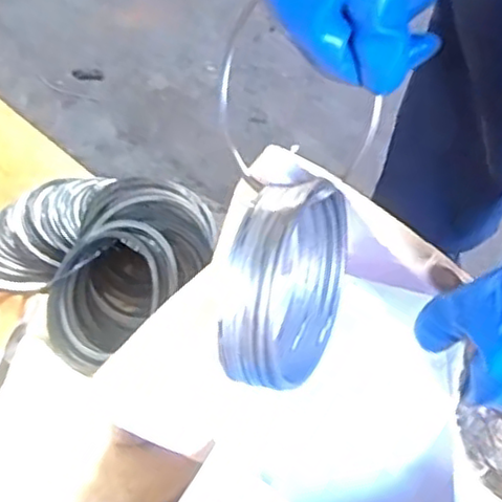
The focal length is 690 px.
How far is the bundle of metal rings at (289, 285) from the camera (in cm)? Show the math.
Edge pixels: (307, 181), (273, 390)
True span ≈ 15.3 cm
Span in the image = √((307 − 273)² + (390 − 181)²) = 212 px
Distance from the camera = focal length × true span / span in the image = 690 × 15.3 / 212 = 49.8 cm
